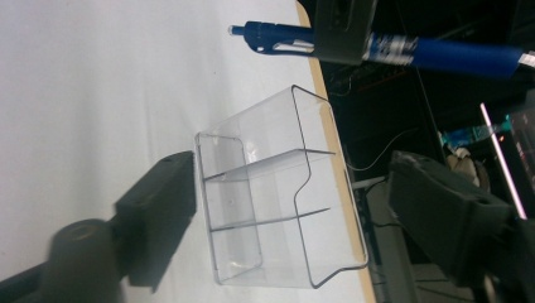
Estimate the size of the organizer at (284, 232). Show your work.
Physical size: about 12.1 cm
Opposite edges: (252, 108), (296, 287)
Apparent size = sqrt((296 - 252)^2 + (287 - 108)^2) = 184 px
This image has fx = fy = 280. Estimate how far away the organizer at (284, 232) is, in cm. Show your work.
Depth = focal length * physical size / apparent size = 280 * 12.1 / 184 = 18.4 cm
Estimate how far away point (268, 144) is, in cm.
18.5
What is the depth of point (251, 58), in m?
0.340
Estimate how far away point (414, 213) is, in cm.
8.2
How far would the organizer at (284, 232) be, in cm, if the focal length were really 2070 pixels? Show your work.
Depth = focal length * physical size / apparent size = 2070 * 12.1 / 184 = 136.1 cm
